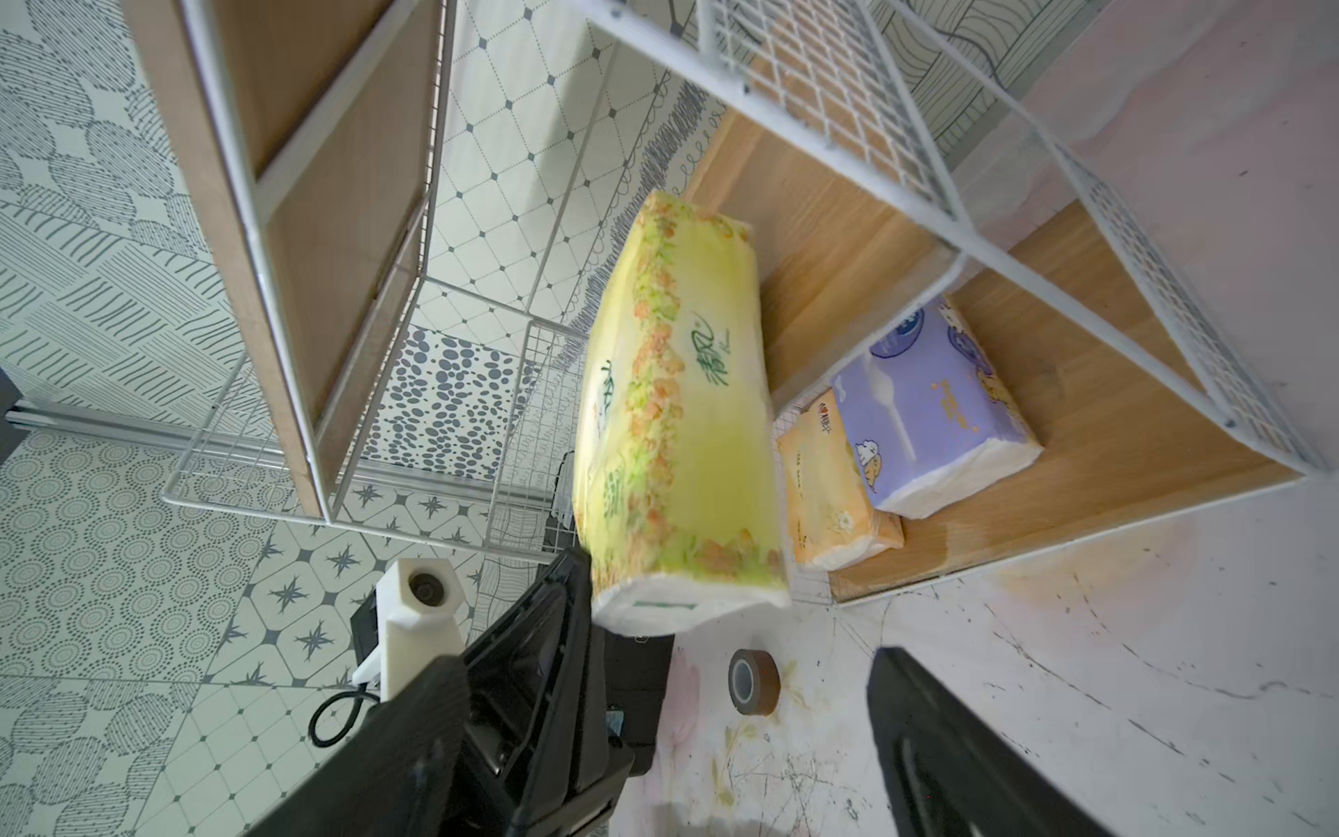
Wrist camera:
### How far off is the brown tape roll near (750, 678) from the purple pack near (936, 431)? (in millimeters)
314 mm

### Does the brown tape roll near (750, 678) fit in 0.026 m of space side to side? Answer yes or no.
no

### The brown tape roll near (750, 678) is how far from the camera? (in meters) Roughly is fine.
0.48 m

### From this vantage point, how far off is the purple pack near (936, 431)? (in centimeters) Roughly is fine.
30 cm

